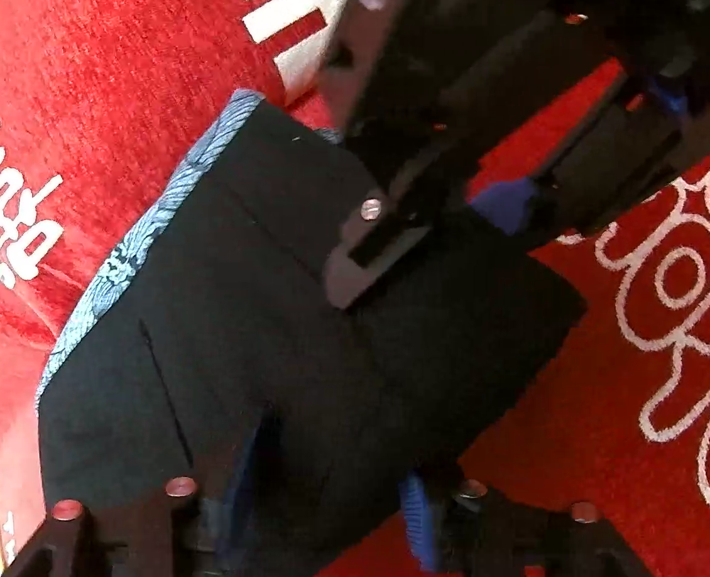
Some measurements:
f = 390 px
Give a pixel on a red cloth, and its distance along the optical axis in cm.
41,74, 21.7 centimeters
